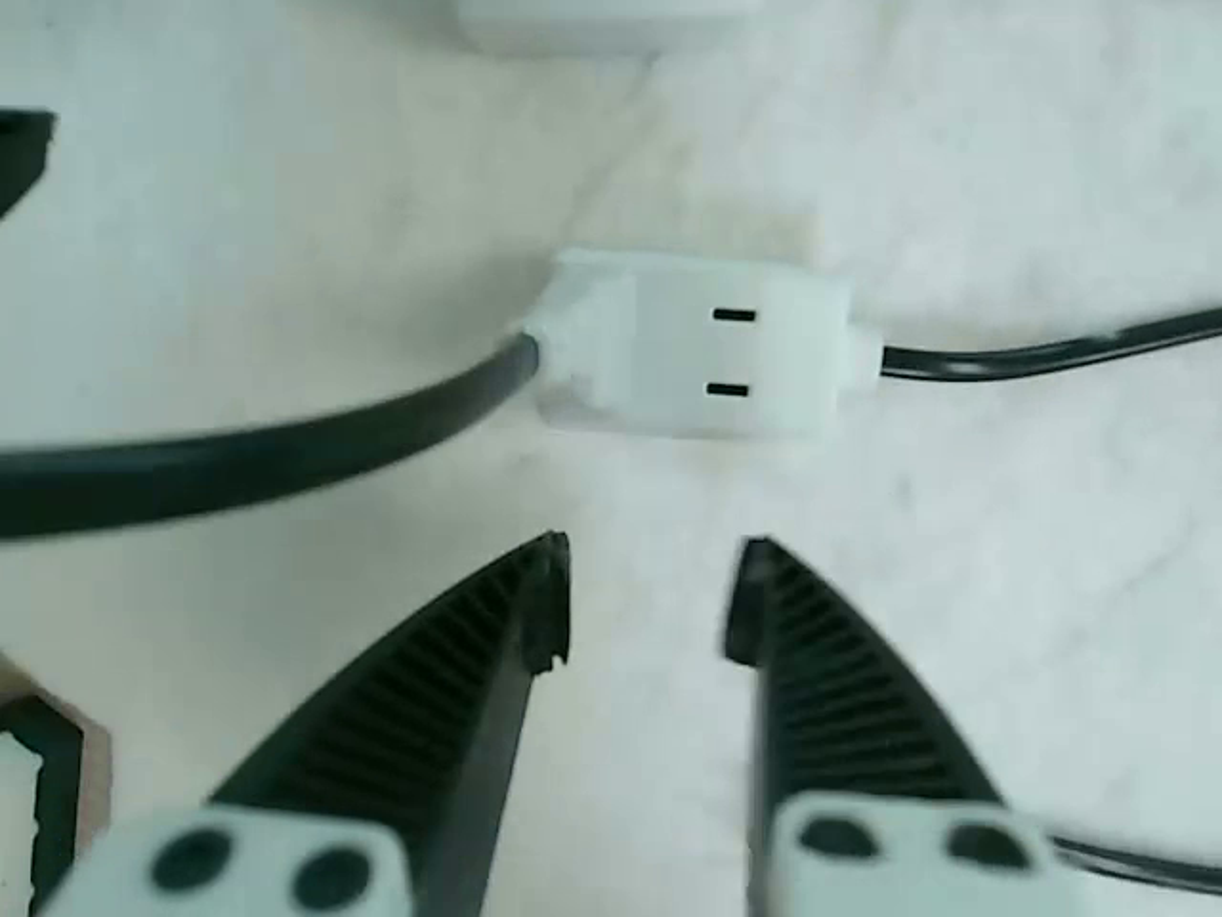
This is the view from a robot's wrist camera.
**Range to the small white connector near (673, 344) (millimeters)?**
138 mm

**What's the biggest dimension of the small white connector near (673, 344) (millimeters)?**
59 mm

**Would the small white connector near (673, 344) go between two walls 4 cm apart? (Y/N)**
Y

